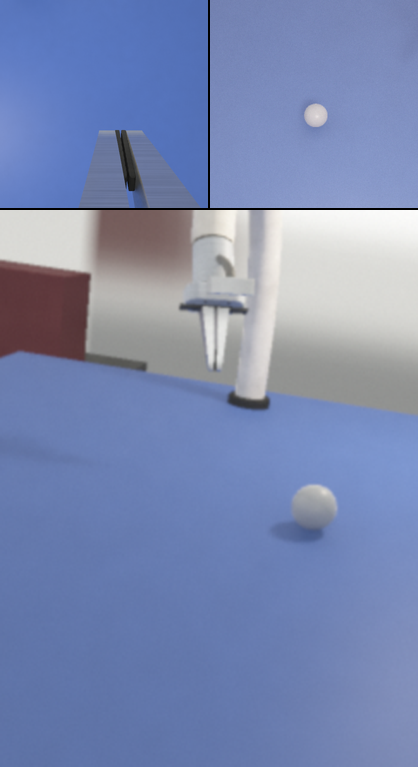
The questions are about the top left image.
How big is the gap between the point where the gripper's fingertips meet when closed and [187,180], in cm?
17.7

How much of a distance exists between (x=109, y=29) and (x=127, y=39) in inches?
0.94

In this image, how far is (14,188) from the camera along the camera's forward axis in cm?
24.8

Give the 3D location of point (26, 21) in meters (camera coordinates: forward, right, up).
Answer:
(0.265, -0.090, 0.097)

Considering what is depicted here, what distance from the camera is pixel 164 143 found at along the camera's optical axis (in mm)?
250

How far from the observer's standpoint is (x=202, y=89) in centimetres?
25.4

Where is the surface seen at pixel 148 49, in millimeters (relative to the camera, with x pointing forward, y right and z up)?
(259, 50, 62)

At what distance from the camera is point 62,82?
25.7 centimetres

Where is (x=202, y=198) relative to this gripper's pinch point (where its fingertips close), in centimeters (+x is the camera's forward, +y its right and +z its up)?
(14.1, 9.6, -8.5)

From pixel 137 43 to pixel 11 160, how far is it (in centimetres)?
19.3

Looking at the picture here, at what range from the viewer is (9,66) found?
0.853 ft

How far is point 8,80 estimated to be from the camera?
0.259 metres

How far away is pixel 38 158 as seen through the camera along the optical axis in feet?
0.820

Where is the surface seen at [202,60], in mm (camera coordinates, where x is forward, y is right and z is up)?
(257, 110, 49)

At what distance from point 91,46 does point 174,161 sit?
6.14 inches

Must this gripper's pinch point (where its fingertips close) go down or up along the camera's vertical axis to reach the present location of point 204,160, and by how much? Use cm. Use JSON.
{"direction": "down", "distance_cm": 4.5}

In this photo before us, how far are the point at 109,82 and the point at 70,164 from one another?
0.330ft

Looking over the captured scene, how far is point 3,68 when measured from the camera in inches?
10.23

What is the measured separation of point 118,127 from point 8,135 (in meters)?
0.123

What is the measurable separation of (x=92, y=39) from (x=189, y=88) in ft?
0.395

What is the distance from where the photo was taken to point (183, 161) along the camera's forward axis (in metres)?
0.248
